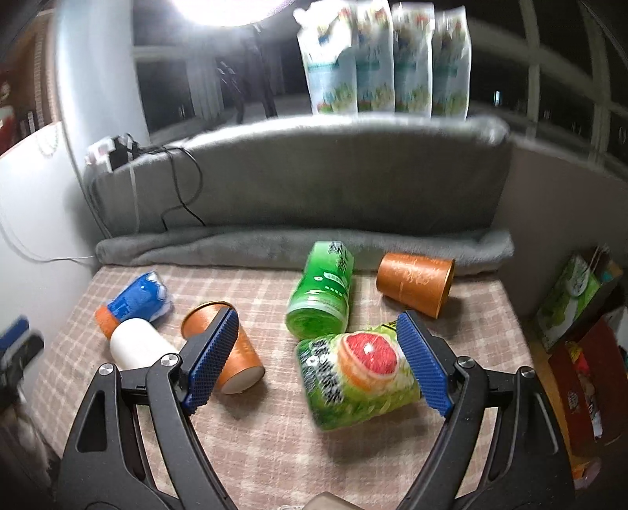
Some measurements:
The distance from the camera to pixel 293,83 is 889 millimetres.
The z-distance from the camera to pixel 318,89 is 344 millimetres.
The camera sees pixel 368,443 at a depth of 159 millimetres.
